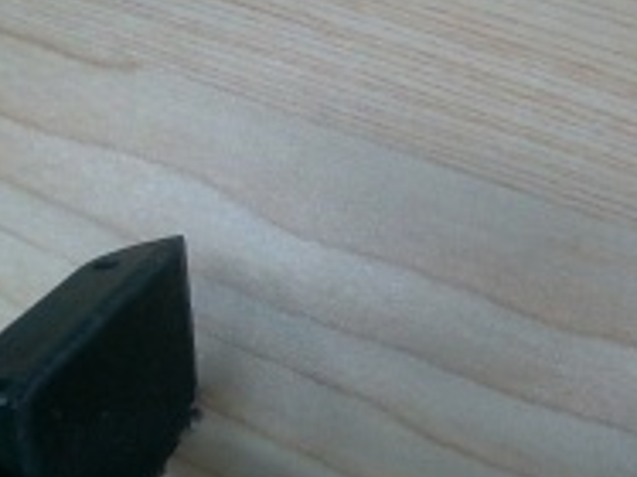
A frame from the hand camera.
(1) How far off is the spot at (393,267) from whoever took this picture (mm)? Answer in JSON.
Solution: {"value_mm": 108}
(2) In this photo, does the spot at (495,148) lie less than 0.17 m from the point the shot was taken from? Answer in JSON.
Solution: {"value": true}
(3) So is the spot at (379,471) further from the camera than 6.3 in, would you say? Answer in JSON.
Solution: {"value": false}
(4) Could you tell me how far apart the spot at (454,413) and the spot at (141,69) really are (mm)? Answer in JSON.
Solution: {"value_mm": 79}
